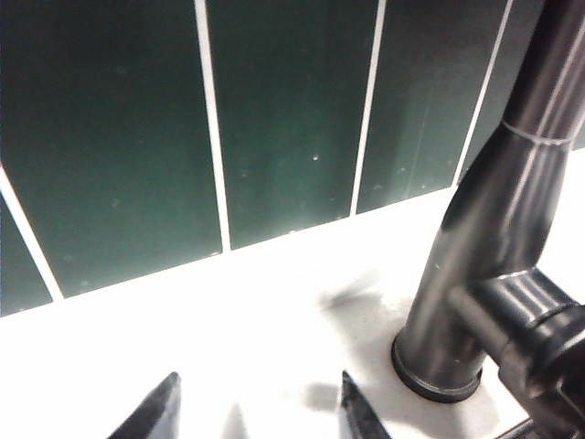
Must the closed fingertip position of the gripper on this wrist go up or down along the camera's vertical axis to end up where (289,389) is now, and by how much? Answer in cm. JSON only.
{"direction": "down", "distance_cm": 5.1}

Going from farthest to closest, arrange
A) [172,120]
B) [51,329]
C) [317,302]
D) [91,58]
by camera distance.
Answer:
[317,302]
[51,329]
[172,120]
[91,58]

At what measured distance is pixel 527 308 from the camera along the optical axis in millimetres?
155

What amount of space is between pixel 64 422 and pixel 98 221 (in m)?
0.103

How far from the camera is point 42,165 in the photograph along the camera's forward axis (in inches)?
6.00

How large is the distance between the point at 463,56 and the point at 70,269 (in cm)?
21.6

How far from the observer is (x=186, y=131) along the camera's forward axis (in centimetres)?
17.0

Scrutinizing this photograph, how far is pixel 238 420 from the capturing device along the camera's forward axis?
0.206 m

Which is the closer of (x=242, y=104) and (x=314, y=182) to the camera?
(x=242, y=104)

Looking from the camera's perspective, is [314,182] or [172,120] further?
[314,182]

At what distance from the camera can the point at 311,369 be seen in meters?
0.228

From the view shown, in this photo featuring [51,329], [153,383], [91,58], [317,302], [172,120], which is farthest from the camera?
[317,302]

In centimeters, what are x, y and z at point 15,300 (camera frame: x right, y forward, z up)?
(-12.2, 17.9, -3.4)

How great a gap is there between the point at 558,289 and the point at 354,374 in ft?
0.367

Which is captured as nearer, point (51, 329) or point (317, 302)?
point (51, 329)

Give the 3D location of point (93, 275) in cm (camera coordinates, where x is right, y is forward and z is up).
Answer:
(-9.4, 18.9, -2.5)

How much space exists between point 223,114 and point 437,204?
6.34 inches

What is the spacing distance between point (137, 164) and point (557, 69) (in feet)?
0.499

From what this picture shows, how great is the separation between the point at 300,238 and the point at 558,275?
194 mm

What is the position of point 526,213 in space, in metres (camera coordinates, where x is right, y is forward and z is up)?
(0.084, 0.154, 0.003)

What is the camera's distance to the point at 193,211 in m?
0.194

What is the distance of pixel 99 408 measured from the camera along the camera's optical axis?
205mm

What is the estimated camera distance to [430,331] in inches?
7.75

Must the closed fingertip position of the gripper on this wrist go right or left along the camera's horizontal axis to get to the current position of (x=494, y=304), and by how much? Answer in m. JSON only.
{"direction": "right", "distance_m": 0.085}

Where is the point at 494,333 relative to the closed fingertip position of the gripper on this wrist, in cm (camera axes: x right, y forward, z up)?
(8.4, 6.6, -0.6)

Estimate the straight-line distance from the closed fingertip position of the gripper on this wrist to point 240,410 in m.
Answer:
0.130

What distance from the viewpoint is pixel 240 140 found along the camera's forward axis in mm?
184
